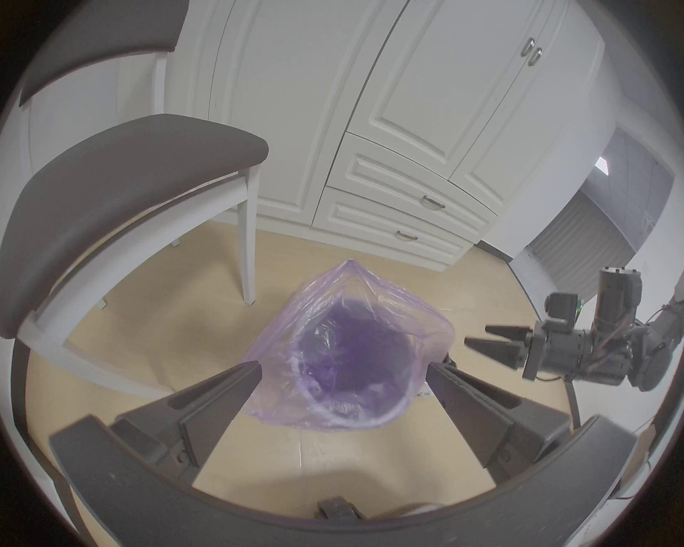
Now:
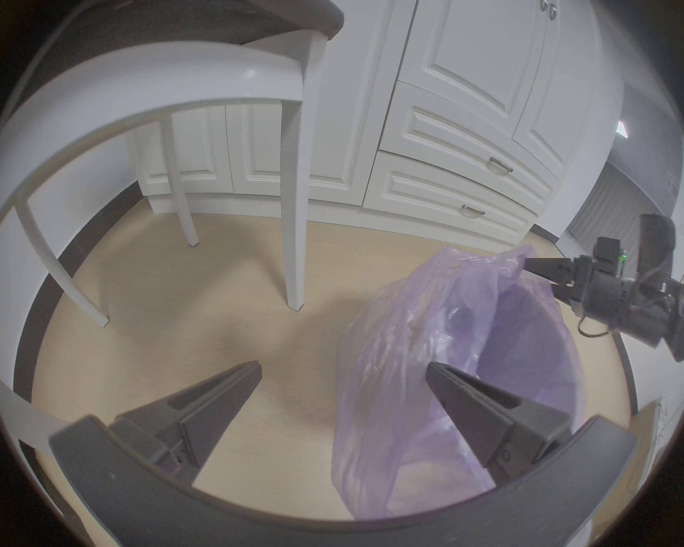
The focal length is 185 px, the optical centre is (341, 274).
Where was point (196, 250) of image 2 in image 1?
[176, 250]
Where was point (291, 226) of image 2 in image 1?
[244, 257]
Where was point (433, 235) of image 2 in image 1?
[372, 251]
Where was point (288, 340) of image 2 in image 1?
[241, 325]
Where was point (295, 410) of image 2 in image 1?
hidden
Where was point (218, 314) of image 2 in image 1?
[194, 304]
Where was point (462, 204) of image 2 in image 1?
[397, 230]
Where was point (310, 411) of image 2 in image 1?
hidden
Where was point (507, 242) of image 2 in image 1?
[441, 262]
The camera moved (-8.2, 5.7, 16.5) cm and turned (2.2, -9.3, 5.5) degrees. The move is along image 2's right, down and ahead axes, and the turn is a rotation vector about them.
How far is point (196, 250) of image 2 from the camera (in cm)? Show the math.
Same point in image 1: (176, 250)
Lens distortion: too large to triangulate
Depth by eye ≈ 43.2 cm
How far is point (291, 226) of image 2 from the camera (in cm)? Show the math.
Same point in image 1: (244, 257)
Lens distortion: too large to triangulate
Depth by eye ≈ 22.8 cm
